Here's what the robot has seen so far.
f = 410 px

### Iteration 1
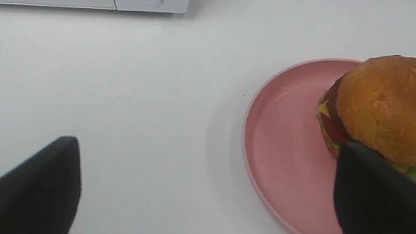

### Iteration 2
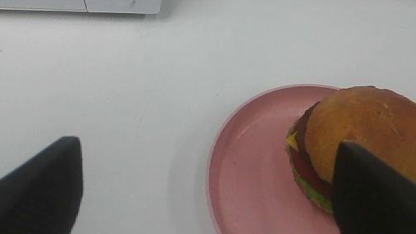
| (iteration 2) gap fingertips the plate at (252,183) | 10.0 inches. |
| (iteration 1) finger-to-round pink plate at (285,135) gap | 11.5 inches. |
